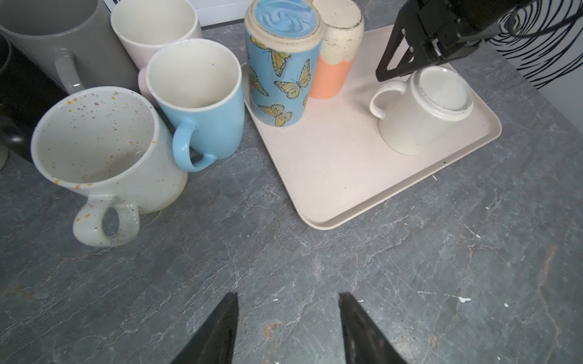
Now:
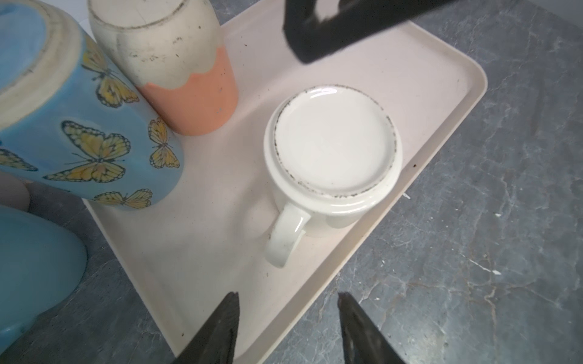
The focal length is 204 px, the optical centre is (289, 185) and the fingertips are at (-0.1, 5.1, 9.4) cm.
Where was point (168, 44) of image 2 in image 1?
[344, 40]
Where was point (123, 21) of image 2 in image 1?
[329, 22]
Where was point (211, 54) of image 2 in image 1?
[355, 53]
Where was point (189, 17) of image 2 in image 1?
[358, 31]
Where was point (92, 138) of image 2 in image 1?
[306, 72]
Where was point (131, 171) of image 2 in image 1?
[298, 98]
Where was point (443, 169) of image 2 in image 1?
[461, 172]
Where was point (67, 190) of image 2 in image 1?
[267, 94]
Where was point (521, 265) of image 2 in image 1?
[493, 238]
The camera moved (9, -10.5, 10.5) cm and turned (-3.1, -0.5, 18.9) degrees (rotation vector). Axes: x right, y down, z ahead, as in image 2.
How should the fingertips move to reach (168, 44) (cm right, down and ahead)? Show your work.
Same point in image 1: (344, 40)
Lens distortion: small
Corrected for the turn = (344, 40) rotated by (3.1, 0.5, -18.9) degrees = (294, 12)
Disparity in x = 294 − 168 = 126 px
Pixels from centre = 294 − 289 = 5 px
Depth = (focal length × move right − pixels from centre × move ahead) ÷ disparity = (204 × 9 − 5 × 10.5) ÷ 126 = (1836 − 52.5) ÷ 126 = 1783.5 ÷ 126 = 14.2 cm
Right of the camera ≈ -8.5 cm
Down from the camera ≈ -9.2 cm
Offset = (right, down, depth) − fingertips = (-8.5, -9.2, 14.2) − (-0.1, 5.1, 9.4) = (-8.4, -14.3, 4.8) cm
Between the fingers? no
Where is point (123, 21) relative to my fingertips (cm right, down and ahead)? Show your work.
Same point in image 1: (329, 22)
Lens distortion: small
Corrected for the turn = (329, 22) rotated by (3.1, 0.5, -18.9) degrees = (273, -2)
Disparity in x = 273 − 123 = 150 px
Pixels from centre = 273 − 289 = -16 px
Depth = (focal length × move right − pixels from centre × move ahead) ÷ disparity = (204 × 9 − (-16) × 10.5) ÷ 150 = (1836 − (-168)) ÷ 150 = 2004 ÷ 150 = 13.4 cm
Right of the camera ≈ -10.9 cm
Down from the camera ≈ -10.1 cm
Offset = (right, down, depth) − fingertips = (-10.9, -10.1, 13.4) − (-0.1, 5.1, 9.4) = (-10.8, -15.2, 4.0) cm
Between the fingers? no
